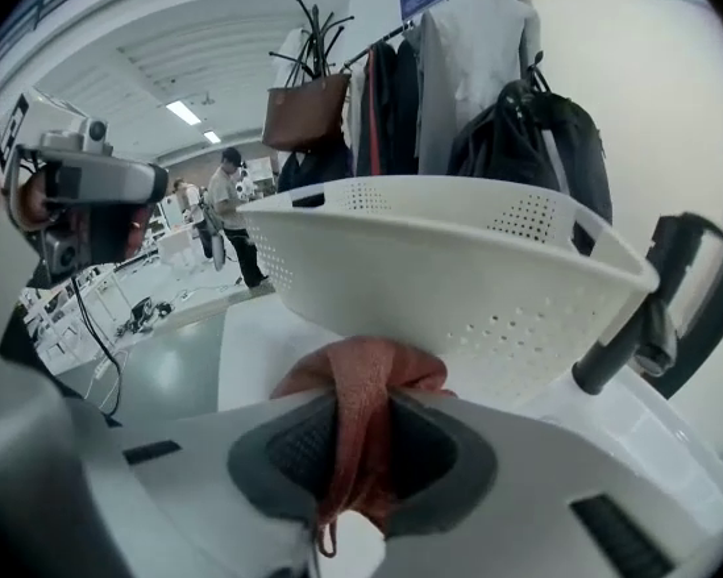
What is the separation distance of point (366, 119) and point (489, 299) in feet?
2.296

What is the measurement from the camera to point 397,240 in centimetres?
10.2

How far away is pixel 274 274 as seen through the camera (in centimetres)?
23.5

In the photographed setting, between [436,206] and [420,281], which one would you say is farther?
[436,206]

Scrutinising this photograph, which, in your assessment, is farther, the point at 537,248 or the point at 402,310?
the point at 402,310

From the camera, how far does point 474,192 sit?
25.5cm

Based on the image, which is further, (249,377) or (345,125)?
(345,125)

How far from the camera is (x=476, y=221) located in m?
0.275

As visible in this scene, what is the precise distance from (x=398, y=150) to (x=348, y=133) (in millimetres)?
273

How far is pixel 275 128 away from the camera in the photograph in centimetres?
61.7

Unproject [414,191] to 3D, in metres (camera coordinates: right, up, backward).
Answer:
(0.089, 0.165, -0.312)

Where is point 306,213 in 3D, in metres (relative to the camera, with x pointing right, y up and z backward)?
(-0.038, 0.052, -0.130)

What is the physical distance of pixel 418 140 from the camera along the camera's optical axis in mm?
469

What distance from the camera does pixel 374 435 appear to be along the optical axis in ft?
0.297

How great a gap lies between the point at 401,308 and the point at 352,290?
42mm

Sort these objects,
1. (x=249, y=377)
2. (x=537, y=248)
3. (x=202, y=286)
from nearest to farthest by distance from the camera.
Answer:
1. (x=537, y=248)
2. (x=249, y=377)
3. (x=202, y=286)

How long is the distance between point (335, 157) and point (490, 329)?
0.785 meters

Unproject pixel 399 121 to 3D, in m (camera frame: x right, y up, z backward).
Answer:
(0.109, 0.484, -0.472)

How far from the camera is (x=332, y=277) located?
161 mm

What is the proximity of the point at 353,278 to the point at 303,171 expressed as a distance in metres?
0.720

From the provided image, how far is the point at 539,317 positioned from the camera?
77 millimetres

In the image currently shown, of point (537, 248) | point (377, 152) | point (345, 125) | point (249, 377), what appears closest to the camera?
point (537, 248)

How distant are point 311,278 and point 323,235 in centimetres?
5.8
